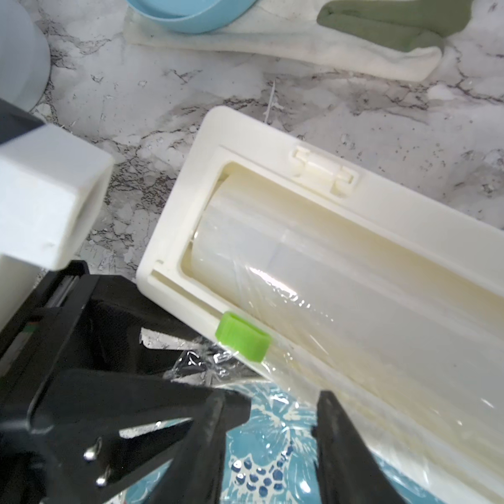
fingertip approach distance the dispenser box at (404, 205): 40 millimetres
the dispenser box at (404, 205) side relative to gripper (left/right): right
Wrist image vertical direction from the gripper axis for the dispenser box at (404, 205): up
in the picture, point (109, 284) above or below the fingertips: above
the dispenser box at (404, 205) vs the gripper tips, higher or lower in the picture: higher
